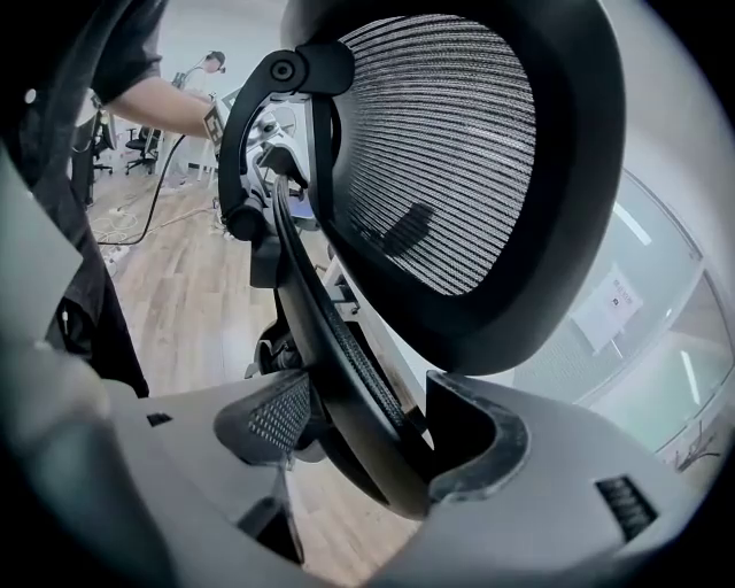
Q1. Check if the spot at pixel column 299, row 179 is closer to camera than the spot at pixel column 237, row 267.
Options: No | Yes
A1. Yes

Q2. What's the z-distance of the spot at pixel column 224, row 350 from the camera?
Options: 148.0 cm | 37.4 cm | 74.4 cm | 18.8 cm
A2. 74.4 cm

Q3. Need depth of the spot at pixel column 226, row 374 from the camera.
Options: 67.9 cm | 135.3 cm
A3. 67.9 cm

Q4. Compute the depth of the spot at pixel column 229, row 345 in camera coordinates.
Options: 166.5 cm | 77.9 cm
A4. 77.9 cm

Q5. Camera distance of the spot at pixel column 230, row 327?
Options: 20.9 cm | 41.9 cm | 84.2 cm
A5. 84.2 cm

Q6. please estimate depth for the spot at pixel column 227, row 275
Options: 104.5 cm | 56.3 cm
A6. 104.5 cm

